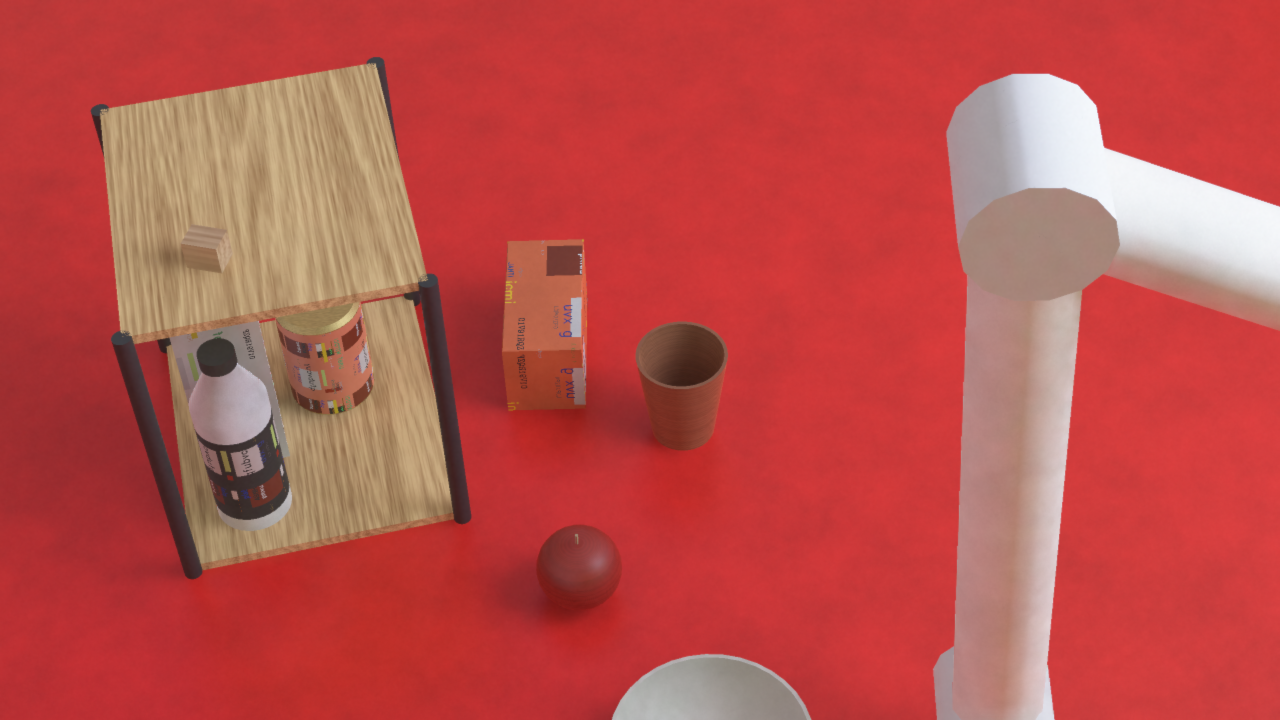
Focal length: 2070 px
Operator: I'm trying to figure out if the box near (x=545, y=325) or the block near (x=206, y=248) is closer to the camera. Which?
A) the block
B) the box
Robot: A
Operator: Pixel (x=1081, y=460) is how far from the can near (x=327, y=358)?
A) 10 feet
B) 2 feet
C) 5 feet
Robot: B
Operator: What distance is the can near (x=327, y=358) from the camera at?
A) 6 feet
B) 3 feet
Robot: A
Operator: Is pixel (x=279, y=518) or is pixel (x=95, y=43) the farther one from the camera?
A) pixel (x=279, y=518)
B) pixel (x=95, y=43)
Robot: B
Operator: How far off is the cup near (x=680, y=366) from whoever took this picture?
A) 10 feet
B) 6 feet
Robot: B
Operator: Is pixel (x=1081, y=460) less than 2 feet out from the lens?
A) Yes
B) No
Robot: B
Operator: Depth estimate for pixel (x=618, y=554), please.
A) 5 feet
B) 3 feet
C) 14 feet
D) 9 feet
Robot: A
Operator: Is pixel (x=400, y=379) more distant from the camera than 10 feet?
A) No
B) Yes
Robot: A
